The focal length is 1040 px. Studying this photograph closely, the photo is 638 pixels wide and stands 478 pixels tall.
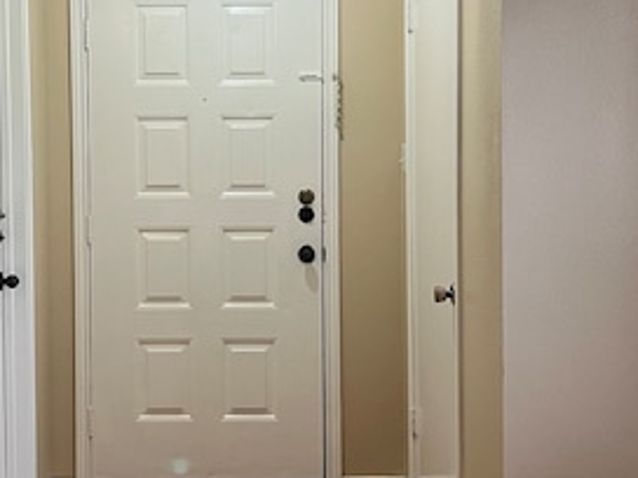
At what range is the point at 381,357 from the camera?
3.97m

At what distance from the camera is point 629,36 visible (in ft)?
8.35

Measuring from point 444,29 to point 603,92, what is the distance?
0.71m

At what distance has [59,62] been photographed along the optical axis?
3.72 m

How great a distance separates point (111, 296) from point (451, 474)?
1.41 m

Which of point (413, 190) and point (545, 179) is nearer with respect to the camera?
point (545, 179)

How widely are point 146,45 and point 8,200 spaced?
0.81m

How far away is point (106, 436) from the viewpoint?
3.92 meters

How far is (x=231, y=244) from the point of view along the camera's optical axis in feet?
12.7

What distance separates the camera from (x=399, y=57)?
3.83 metres

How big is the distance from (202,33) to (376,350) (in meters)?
1.34

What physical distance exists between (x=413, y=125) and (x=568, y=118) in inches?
44.5

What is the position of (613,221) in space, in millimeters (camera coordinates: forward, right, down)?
(2593, 702, -47)

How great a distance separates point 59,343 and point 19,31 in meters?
1.20

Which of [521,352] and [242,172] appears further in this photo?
[242,172]

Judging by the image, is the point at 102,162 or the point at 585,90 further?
the point at 102,162

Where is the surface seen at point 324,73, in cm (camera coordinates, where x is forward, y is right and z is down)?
(382, 2, -61)

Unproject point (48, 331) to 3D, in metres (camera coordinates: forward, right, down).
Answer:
(3.80, -1.00, 0.34)

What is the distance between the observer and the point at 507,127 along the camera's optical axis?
2.54 m

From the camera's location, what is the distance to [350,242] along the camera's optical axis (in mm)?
3910

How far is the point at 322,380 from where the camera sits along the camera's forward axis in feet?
13.0
